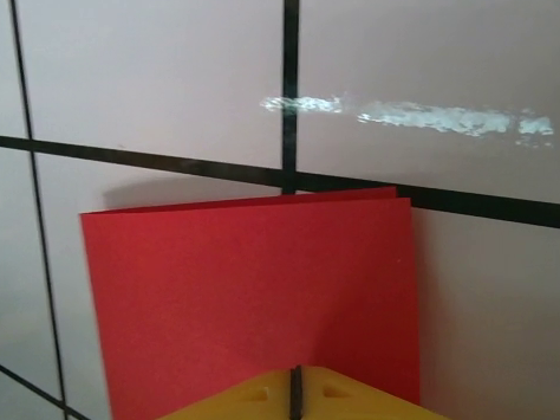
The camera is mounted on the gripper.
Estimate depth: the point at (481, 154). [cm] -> Depth: 7.8 centimeters.
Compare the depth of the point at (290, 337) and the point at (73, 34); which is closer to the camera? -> I'd say the point at (290, 337).
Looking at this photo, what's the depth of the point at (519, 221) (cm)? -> Around 7.7 centimeters.
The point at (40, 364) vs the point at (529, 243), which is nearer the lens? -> Going with the point at (529, 243).
